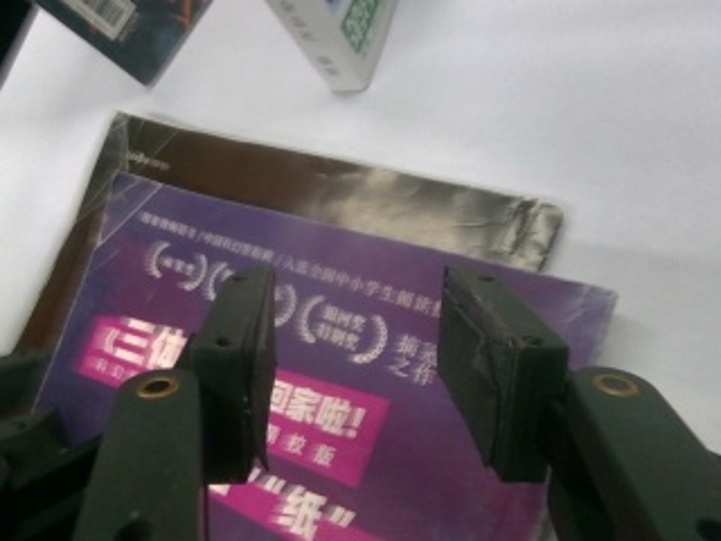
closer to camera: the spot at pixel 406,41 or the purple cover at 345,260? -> The purple cover at 345,260 is nearer.
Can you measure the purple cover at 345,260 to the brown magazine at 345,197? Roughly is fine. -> It comes to 3 cm.
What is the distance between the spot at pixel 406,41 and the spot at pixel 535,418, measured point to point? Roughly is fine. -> The distance is about 14 cm.
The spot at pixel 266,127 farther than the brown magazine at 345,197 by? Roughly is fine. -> My estimate is 3 cm.
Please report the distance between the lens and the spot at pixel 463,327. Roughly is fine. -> 9 cm, roughly.
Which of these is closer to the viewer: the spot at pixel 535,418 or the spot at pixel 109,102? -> Should be the spot at pixel 535,418.
